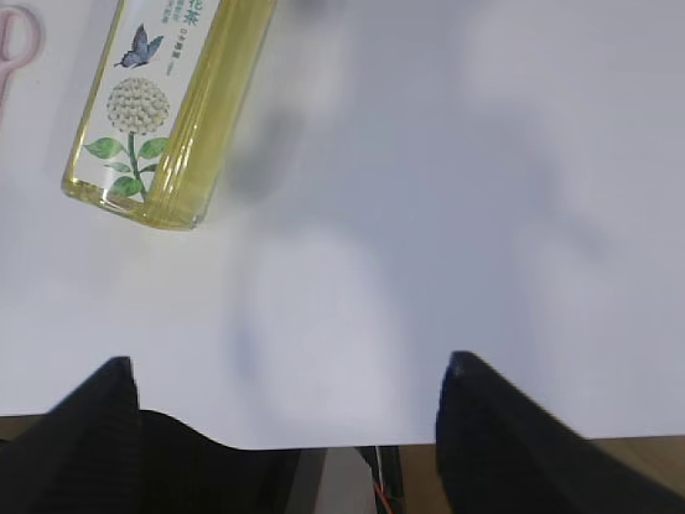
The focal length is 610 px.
Query: Which way, right or left, should a helper shove the blue butterfly, as seen by the camera, so the gap between it and the gripper grows?
Result: left
Query: To spot the blue butterfly near the end of an edge-to-edge sweep of the photo, should the sweep begin at the right or left edge?
Result: right
